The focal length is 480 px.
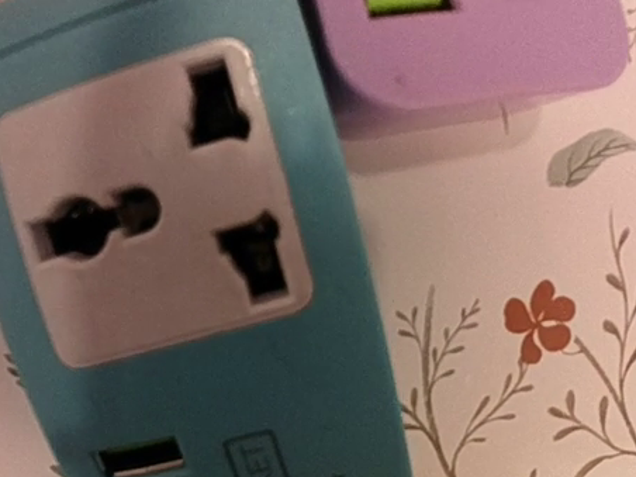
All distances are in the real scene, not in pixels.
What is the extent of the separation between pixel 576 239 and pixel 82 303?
0.311ft

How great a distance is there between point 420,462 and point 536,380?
32 millimetres

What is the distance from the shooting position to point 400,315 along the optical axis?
3.57 inches

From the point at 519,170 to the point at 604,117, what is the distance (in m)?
0.027

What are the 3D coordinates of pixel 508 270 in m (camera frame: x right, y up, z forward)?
(0.039, -0.006, 0.093)

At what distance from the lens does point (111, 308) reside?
53 millimetres

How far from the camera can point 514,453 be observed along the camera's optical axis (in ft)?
0.323

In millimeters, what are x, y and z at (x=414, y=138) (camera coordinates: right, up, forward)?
(18, 19, 88)

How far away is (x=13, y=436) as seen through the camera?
0.083 m

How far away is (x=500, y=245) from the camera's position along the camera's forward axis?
92 mm

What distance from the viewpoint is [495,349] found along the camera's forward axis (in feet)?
0.310

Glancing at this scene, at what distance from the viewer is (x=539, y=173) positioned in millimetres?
92

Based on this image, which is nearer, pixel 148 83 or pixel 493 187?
pixel 148 83

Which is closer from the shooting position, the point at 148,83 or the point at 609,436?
the point at 148,83

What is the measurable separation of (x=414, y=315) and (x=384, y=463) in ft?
0.118

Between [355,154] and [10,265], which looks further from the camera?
[355,154]

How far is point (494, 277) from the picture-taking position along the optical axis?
93mm
